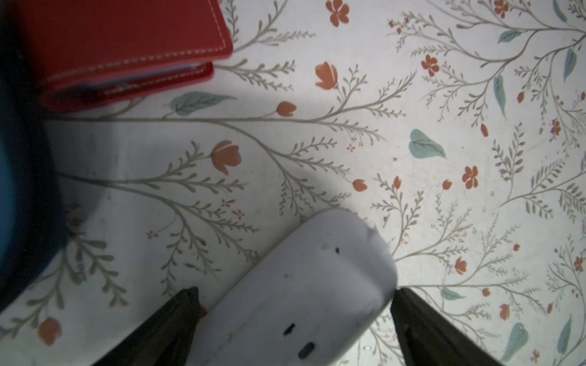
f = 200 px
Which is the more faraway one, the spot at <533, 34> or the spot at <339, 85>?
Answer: The spot at <533, 34>.
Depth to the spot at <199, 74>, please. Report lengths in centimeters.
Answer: About 10.3 centimetres.
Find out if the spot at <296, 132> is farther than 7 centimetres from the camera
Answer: Yes.
